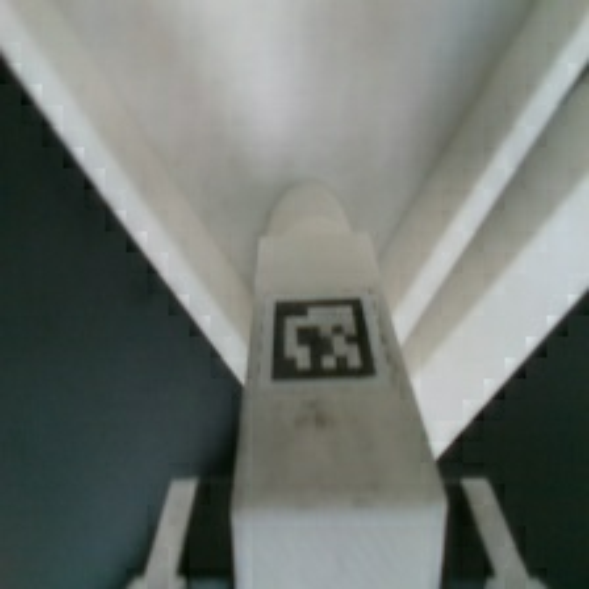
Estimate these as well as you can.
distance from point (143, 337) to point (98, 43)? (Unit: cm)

5.9 centimeters

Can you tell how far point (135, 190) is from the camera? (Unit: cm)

11.6 centimeters

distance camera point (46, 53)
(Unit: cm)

10.9 centimeters

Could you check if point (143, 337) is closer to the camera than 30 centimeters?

Yes

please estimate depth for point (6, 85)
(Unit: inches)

5.2 inches

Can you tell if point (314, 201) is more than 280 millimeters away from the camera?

No

